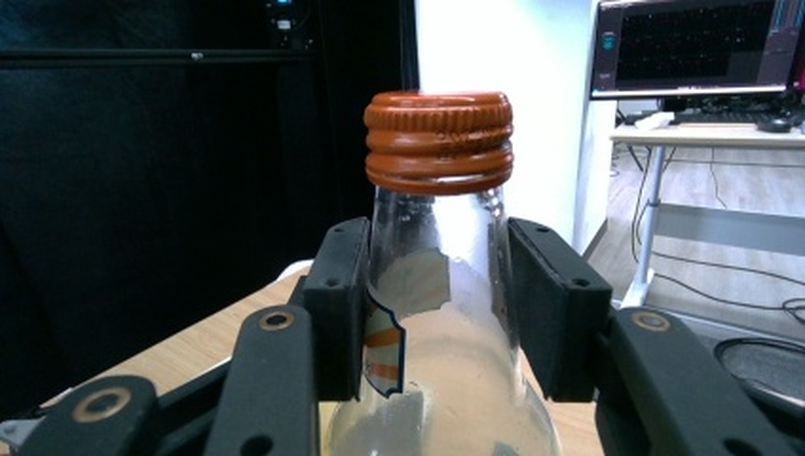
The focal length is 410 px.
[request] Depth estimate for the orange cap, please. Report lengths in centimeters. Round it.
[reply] 7 centimetres.
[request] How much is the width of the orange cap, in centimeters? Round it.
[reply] 2 centimetres.
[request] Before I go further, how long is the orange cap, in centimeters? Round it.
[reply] 3 centimetres.
